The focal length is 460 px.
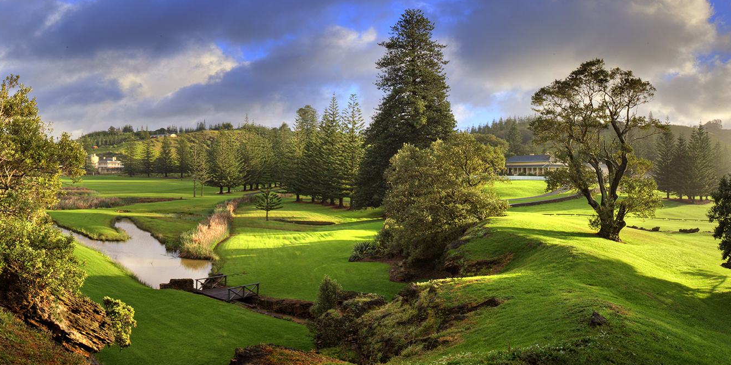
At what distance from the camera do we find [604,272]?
54.6 feet

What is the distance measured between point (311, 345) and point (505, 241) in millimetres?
11248

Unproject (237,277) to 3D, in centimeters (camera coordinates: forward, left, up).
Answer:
(2892, 709, -541)

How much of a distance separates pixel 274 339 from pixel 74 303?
6857 mm

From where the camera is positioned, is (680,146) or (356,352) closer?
(356,352)

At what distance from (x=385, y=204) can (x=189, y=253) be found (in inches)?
613

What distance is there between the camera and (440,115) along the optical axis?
54.1m

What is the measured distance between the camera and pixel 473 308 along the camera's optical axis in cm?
1415

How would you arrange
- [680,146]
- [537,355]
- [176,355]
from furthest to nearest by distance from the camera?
[680,146] → [176,355] → [537,355]

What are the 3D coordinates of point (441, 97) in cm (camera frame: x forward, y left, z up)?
(5486, -979, 1058)

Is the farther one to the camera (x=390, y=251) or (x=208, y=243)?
(x=208, y=243)

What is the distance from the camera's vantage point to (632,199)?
969 inches

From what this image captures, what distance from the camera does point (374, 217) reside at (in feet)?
176

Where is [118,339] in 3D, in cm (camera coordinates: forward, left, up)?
(1795, 825, -530)

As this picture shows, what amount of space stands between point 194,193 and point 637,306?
72.8m

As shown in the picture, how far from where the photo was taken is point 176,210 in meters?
56.2

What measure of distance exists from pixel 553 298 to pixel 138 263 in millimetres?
29414

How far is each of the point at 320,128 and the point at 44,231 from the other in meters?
62.8

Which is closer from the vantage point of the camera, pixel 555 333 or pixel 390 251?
pixel 555 333

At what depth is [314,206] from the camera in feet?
219

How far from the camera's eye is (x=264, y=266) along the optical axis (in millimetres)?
31193

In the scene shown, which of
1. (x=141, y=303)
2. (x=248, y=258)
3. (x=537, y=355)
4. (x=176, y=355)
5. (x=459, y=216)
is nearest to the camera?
(x=537, y=355)

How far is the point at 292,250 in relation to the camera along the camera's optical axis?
1385 inches
